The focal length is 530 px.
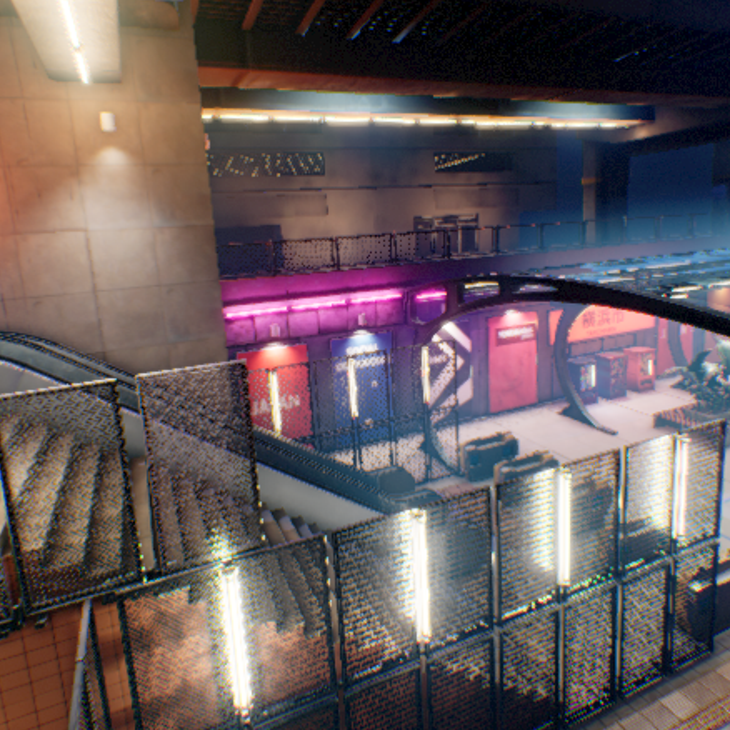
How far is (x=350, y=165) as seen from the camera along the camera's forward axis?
4020cm

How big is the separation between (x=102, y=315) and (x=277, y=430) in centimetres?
575

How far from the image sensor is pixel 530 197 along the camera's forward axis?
4748cm

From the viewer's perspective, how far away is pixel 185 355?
14.3 metres

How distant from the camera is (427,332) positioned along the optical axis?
19.4 meters

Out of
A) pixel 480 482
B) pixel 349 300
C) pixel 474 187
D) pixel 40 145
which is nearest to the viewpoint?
pixel 40 145

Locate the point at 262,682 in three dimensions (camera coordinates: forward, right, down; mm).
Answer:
(7451, -1362, 4160)

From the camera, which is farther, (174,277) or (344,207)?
(344,207)

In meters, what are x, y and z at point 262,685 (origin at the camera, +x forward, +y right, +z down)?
(7.46, -1.36, 4.21)

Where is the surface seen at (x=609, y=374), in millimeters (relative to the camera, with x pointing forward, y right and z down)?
(25240, 11463, 297)

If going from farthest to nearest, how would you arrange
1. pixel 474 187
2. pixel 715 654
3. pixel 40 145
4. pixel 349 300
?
pixel 474 187 → pixel 349 300 → pixel 40 145 → pixel 715 654

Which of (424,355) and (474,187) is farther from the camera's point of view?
(474,187)

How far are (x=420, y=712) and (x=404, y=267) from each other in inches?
613

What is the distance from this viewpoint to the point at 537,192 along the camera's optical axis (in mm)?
47654

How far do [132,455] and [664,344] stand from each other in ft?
87.6

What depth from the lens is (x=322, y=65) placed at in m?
17.3

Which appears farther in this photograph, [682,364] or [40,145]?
[682,364]

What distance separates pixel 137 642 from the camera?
20.8 feet

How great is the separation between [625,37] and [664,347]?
50.0 feet

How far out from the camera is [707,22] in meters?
19.2

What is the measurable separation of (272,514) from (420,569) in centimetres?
447

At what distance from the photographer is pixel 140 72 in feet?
40.5

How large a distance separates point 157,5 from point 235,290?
901 cm
